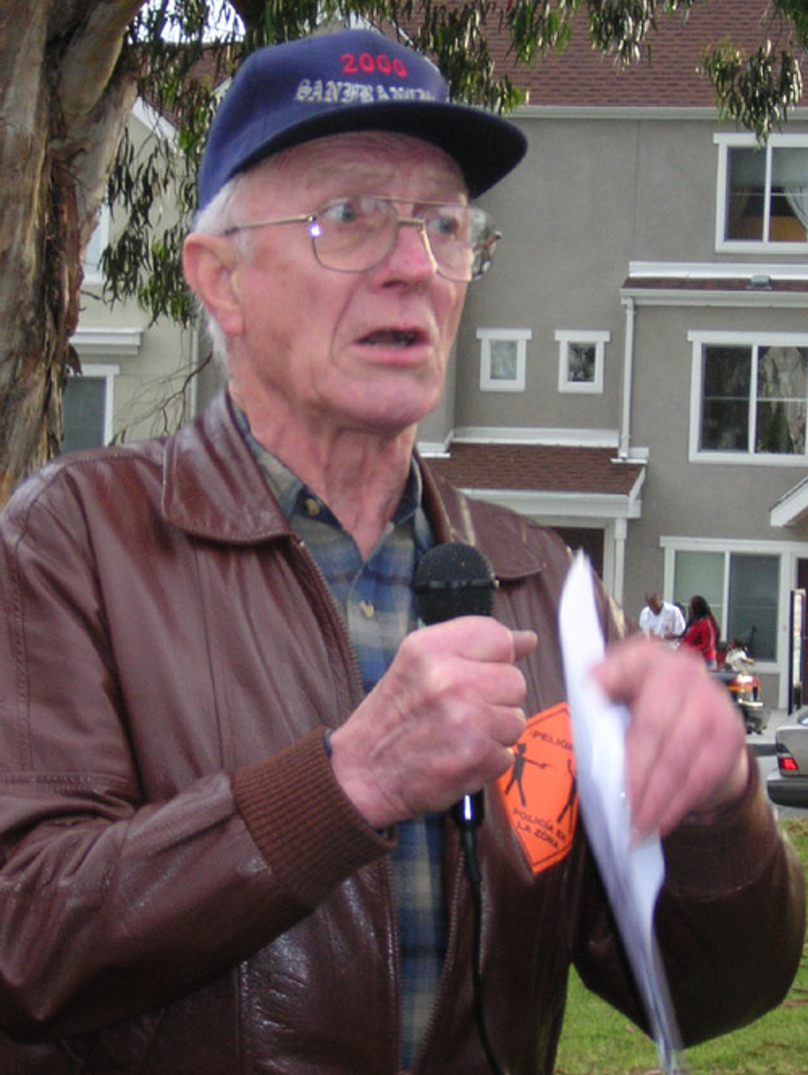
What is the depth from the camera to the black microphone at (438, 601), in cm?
199.0
